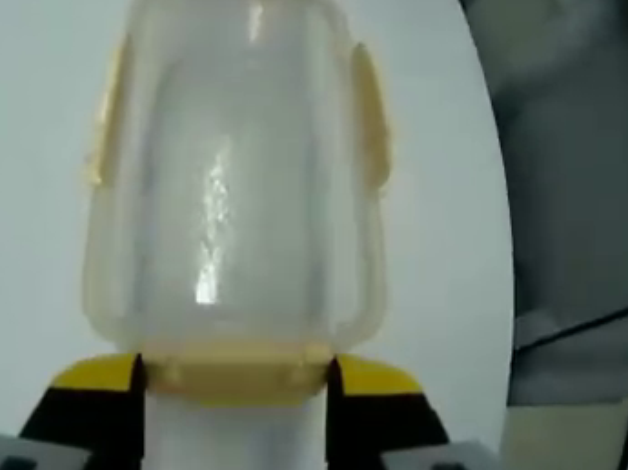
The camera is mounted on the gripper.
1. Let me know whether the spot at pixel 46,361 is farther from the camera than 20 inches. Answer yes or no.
no
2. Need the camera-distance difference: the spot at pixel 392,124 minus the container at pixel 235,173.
around 3.6 inches
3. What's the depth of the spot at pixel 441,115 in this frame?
around 11.3 inches
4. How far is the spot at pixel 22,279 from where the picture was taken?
around 7.3 inches
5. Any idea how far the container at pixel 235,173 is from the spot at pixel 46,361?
around 6.3 inches
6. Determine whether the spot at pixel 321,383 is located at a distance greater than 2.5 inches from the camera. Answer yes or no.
yes
